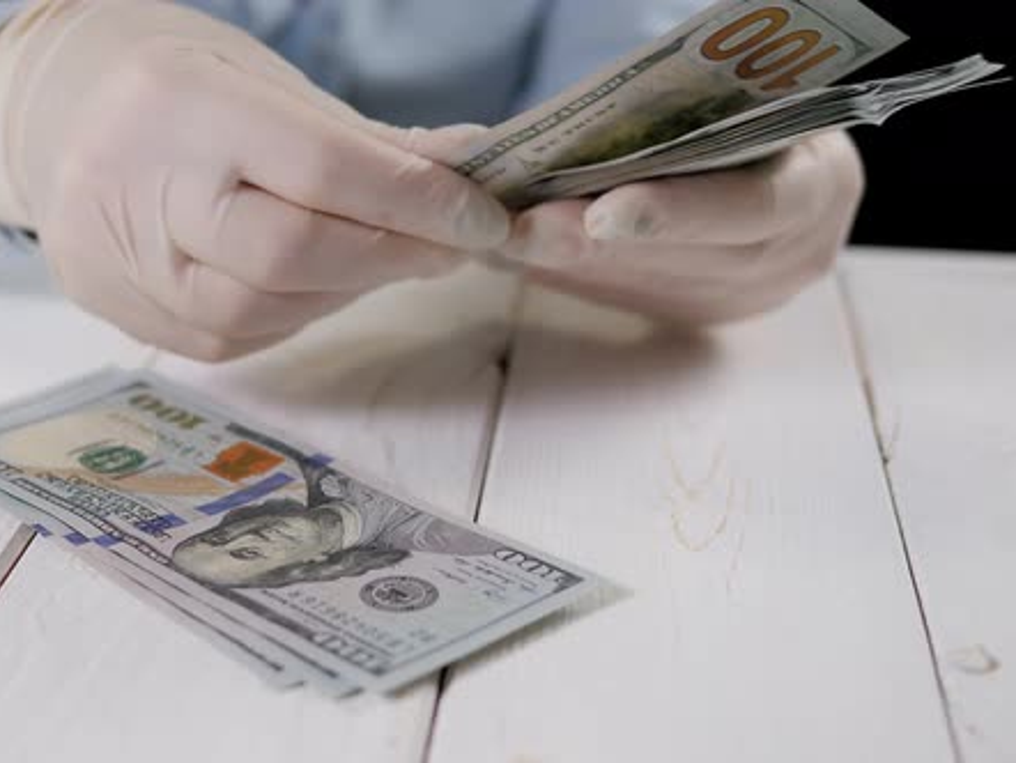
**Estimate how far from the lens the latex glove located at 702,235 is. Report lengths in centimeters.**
It's 52.1 cm away.

